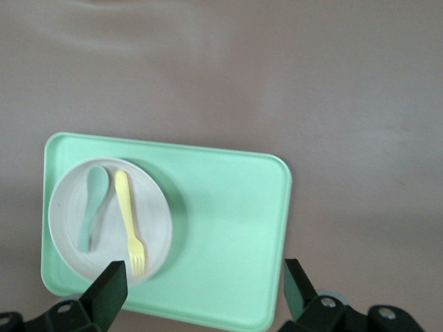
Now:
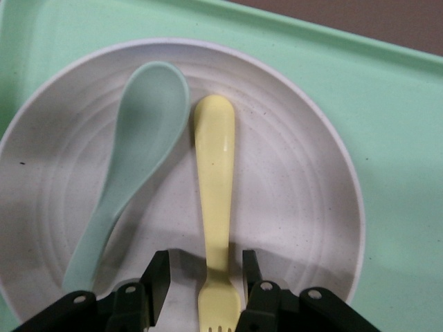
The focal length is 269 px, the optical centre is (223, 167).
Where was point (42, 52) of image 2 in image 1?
[60, 162]
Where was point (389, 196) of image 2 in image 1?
[190, 198]
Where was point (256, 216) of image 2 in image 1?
[143, 212]
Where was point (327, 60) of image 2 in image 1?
[157, 151]
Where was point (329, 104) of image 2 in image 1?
[161, 166]
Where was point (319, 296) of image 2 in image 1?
on the gripper
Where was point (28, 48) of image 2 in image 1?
[55, 161]
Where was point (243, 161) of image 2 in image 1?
[135, 192]
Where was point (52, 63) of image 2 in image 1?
[64, 165]
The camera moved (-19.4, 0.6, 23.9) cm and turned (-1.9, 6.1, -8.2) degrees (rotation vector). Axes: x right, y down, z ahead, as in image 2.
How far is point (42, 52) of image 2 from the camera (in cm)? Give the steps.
In image 1: (60, 162)
Lens distortion: small
Without the rotation = (60, 162) rotated by (1.9, -6.1, 8.2) degrees = (21, 125)
Shift in y = 125 - 52 = 73 px
Pixels from centre = 125 - 167 = -42 px
Depth = (focal length * move down - pixels from centre * move ahead) / shift = (269 * 0.6 - (-42) * 23.9) / 73 = (161.4 - (-1003.8)) / 73 = 1165.2 / 73 = 16.0 cm
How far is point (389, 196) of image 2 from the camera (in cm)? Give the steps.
In image 1: (190, 198)
Lens distortion: small
Without the rotation = (190, 198) rotated by (1.9, -6.1, 8.2) degrees = (157, 182)
Shift in x = 157 - 389 = -232 px
Pixels from centre = 157 - 223 = -66 px
Depth = (focal length * move right - pixels from centre * move ahead) / shift = (269 * (-19.4) - (-66) * 23.9) / (-232) = (-5218.6 - (-1577.4)) / (-232) = -3641.2 / (-232) = 15.7 cm
